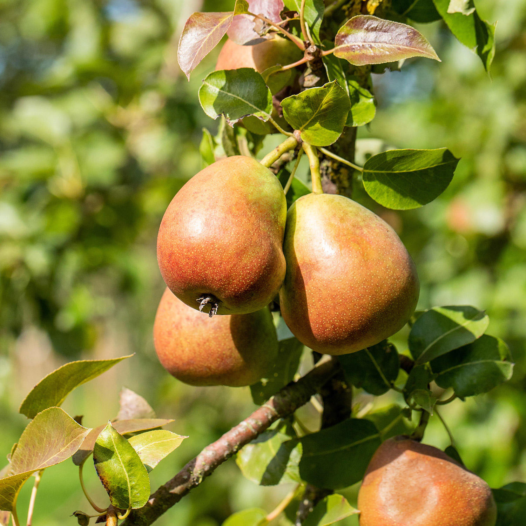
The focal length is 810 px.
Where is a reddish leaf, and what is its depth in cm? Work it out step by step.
Position in the image: (379, 42)
Endpoints: (336, 39), (431, 45)
Size in the image = sqrt((431 - 336)^2 + (45 - 39)^2) = 95 px
Actual size ≈ 4.8 cm
Distance from the camera = focal length * actual size / size in the image = 810 * 4.8 / 95 = 40.9 cm
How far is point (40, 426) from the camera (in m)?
0.40
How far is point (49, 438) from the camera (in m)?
0.39
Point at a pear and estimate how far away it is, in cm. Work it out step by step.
Position in the image: (344, 275)
Endpoints: (319, 195), (365, 346)
Size in the image = sqrt((365 - 319)^2 + (346 - 195)^2) = 158 px
Actual size ≈ 7.9 cm
Distance from the camera = focal length * actual size / size in the image = 810 * 7.9 / 158 = 40.5 cm
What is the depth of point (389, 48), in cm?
41.0
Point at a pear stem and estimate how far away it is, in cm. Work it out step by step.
Position in the image: (314, 168)
Endpoints: (309, 144), (319, 193)
Size in the image = sqrt((319 - 309)^2 + (193 - 144)^2) = 50 px
Actual size ≈ 2.7 cm
Distance from the camera = focal length * actual size / size in the image = 810 * 2.7 / 50 = 43.7 cm
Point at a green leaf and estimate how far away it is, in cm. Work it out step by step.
Position in the image: (63, 384)
Endpoints: (18, 410), (132, 354)
Size in the image = sqrt((132 - 18)^2 + (410 - 354)^2) = 127 px
Actual size ≈ 6.7 cm
Distance from the camera = focal length * actual size / size in the image = 810 * 6.7 / 127 = 42.7 cm
